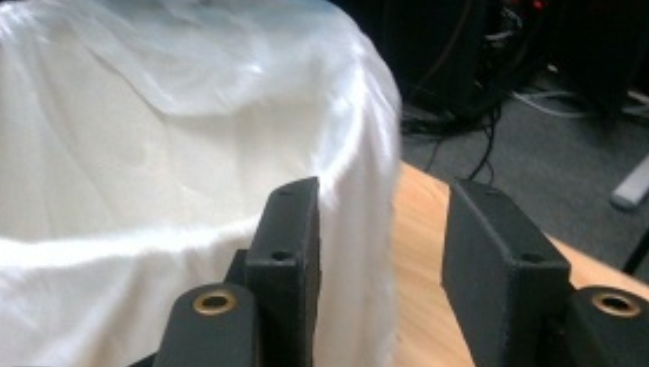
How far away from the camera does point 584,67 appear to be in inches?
68.76

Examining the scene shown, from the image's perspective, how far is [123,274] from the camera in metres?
0.13

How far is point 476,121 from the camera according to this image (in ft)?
6.00

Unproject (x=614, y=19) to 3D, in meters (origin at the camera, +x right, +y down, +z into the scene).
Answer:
(0.883, -0.497, 1.545)

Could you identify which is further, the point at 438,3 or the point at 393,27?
the point at 393,27

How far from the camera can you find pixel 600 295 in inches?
2.72

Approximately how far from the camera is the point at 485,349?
0.271ft

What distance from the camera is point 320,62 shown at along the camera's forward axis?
237mm

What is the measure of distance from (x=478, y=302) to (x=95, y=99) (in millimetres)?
275

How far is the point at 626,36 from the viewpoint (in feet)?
4.86

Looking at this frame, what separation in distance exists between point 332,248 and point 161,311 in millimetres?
53

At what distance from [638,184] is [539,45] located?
2.407ft

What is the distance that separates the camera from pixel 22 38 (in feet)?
0.85

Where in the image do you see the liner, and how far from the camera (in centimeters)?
(71,210), 29.9 centimeters

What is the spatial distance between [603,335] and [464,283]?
34mm

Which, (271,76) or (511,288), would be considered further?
(271,76)

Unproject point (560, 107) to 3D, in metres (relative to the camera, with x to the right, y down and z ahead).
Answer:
(0.906, -0.292, 1.947)

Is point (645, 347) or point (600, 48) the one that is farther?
point (600, 48)
